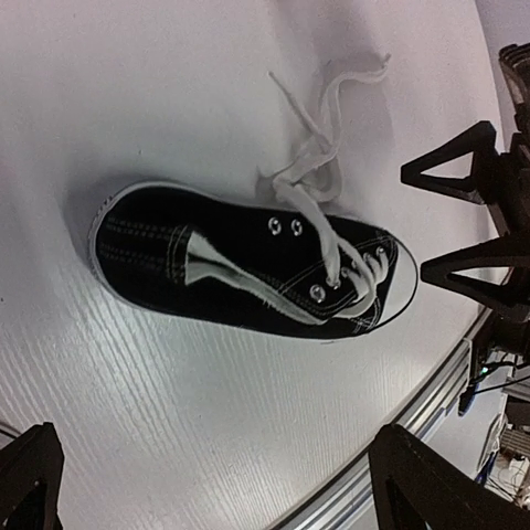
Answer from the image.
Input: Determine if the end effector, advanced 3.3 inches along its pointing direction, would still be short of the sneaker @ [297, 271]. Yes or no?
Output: Yes.
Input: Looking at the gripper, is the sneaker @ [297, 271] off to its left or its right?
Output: right
